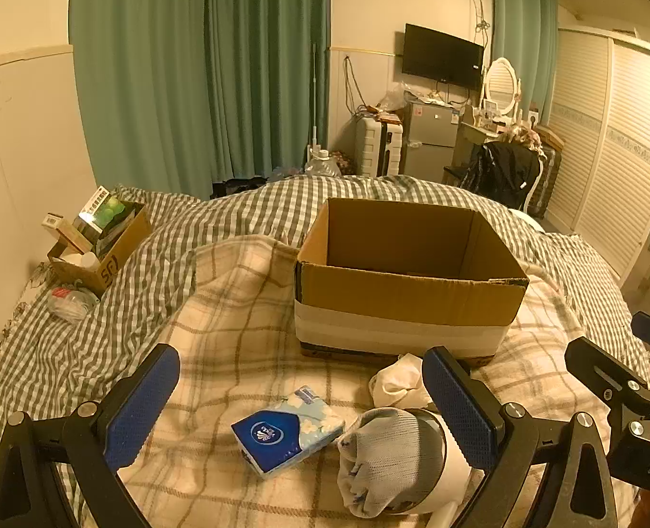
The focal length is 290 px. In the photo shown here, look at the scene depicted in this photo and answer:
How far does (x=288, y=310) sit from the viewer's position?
0.350m

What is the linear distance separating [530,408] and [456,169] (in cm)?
175.2

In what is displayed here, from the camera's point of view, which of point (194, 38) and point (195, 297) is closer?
point (195, 297)

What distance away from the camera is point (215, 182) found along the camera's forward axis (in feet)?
7.374

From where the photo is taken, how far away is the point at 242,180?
2.338 meters

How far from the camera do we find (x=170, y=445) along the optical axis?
21.4cm

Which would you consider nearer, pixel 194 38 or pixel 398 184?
pixel 398 184

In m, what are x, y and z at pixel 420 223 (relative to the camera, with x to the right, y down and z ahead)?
(0.136, -0.057, 0.399)

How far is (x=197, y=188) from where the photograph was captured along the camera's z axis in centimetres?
179.8

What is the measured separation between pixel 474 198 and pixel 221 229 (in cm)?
49.8

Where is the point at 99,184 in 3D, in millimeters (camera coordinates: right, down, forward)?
(-741, -266, 740)

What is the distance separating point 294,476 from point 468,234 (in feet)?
1.226

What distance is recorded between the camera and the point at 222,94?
6.322 ft

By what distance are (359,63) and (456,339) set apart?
2.307 meters

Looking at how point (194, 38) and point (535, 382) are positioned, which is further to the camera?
point (194, 38)

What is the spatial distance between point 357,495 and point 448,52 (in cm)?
265.3

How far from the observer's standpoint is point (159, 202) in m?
0.638

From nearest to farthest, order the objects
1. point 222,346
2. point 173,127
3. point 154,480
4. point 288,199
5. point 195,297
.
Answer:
point 154,480 → point 222,346 → point 195,297 → point 288,199 → point 173,127

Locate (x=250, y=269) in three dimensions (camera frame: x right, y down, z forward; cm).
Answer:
(-10.0, 0.8, 39.0)

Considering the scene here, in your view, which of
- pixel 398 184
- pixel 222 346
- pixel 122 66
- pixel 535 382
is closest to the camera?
pixel 535 382

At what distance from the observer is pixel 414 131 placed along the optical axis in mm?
1863

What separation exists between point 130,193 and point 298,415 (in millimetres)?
751

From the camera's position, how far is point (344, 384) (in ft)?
0.836
